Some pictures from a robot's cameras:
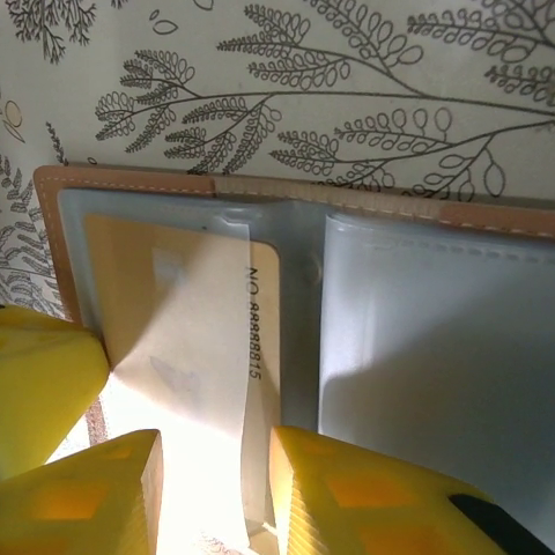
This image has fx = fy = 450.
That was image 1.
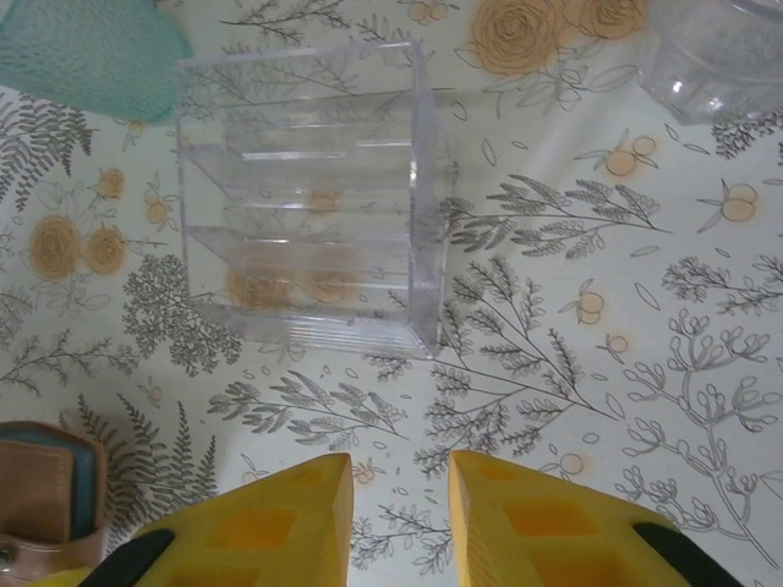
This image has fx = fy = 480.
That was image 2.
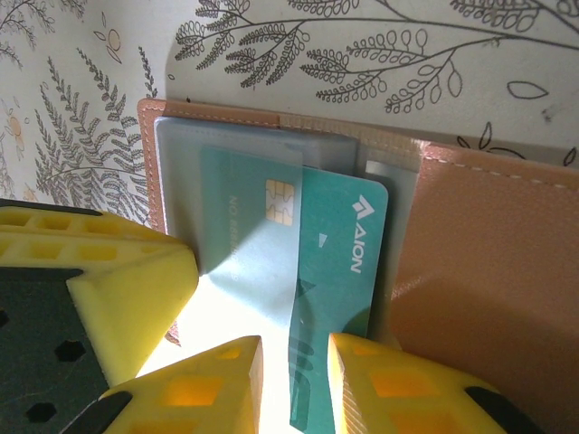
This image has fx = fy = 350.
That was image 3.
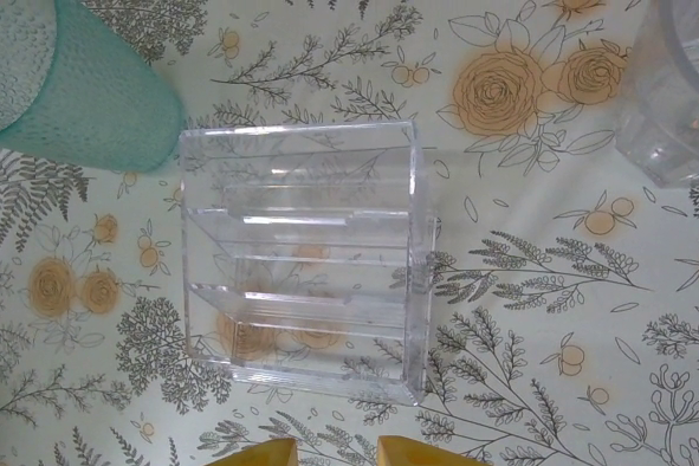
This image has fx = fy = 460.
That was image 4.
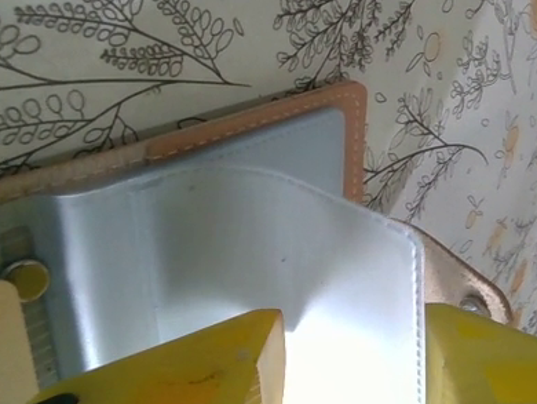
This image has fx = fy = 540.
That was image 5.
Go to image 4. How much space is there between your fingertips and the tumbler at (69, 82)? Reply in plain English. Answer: I'd put it at 0.188 meters.
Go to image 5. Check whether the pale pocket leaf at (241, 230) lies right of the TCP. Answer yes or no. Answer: no
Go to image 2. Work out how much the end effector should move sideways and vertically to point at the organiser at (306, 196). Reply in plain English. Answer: The offset is 0.045 meters to the left and 0.014 meters up.
